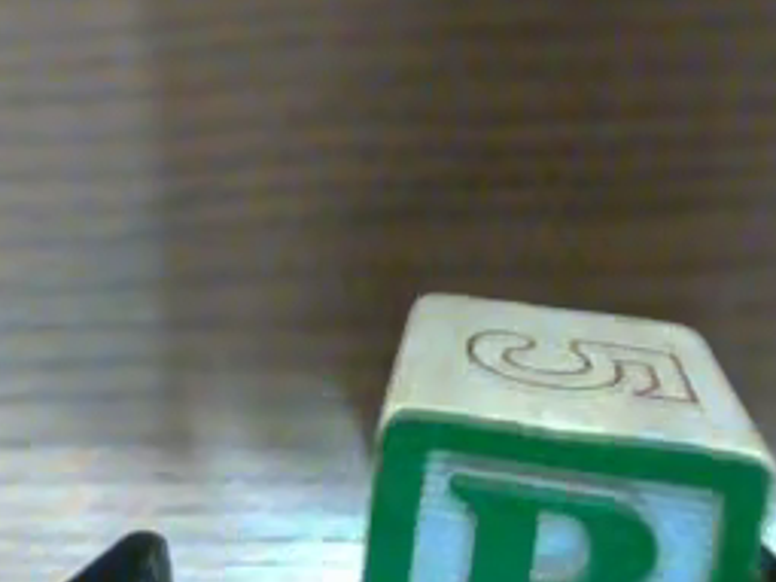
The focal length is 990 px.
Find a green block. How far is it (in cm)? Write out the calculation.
Location: (573, 482)
Edges: (372, 507), (756, 558)
Apparent size = sqrt((756 - 372)^2 + (558 - 507)^2) = 387 px
Actual size: about 2.9 cm
Distance = focal length * actual size / apparent size = 990 * 2.9 / 387 = 7.4 cm
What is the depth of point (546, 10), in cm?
9.5
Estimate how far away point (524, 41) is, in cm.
9.6
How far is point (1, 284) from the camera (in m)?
0.106
